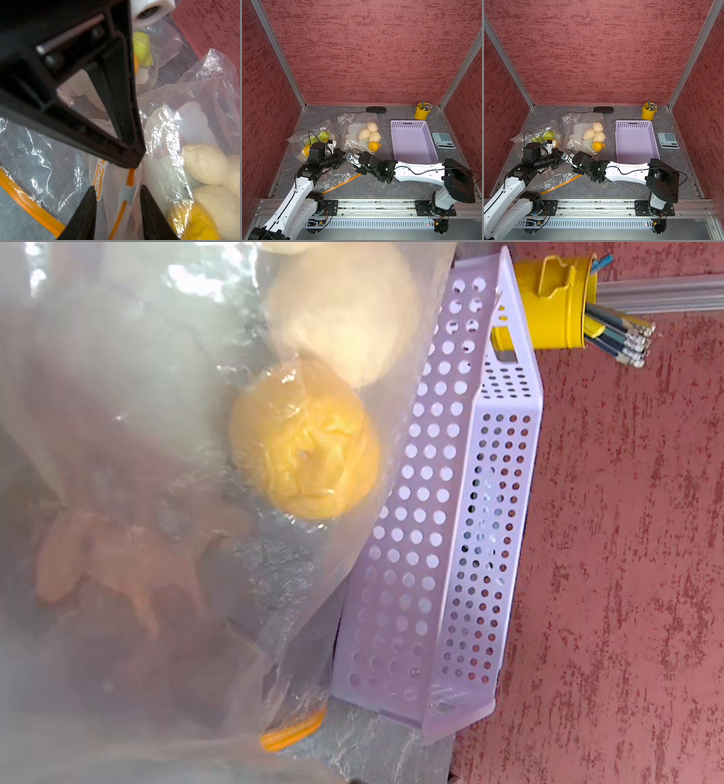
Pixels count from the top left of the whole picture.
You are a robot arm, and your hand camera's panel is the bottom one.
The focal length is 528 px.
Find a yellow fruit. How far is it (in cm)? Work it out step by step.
Position in the image: (303, 439)
Endpoints: (252, 383), (358, 503)
Size in pixels = √((358 - 252)² + (503 - 383)²) = 160 px
True size ≈ 7.4 cm
Distance from the camera = focal length × true size / size in pixels = 528 × 7.4 / 160 = 24.4 cm
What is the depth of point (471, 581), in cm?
60.2
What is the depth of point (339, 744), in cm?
42.9
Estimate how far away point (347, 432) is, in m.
0.249
